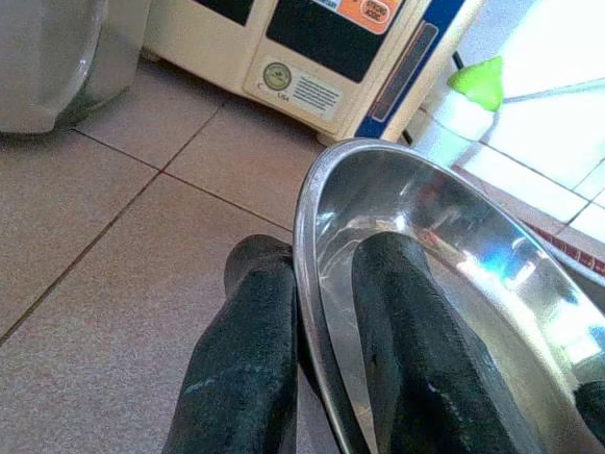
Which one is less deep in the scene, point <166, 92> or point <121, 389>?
Point <121, 389>
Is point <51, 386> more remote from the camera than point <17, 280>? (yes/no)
No
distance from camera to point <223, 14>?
27.2 cm
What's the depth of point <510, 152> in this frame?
48.1 cm
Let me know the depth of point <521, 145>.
47.6 cm
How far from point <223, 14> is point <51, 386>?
23.7 cm
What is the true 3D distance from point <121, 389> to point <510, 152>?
47.5 cm
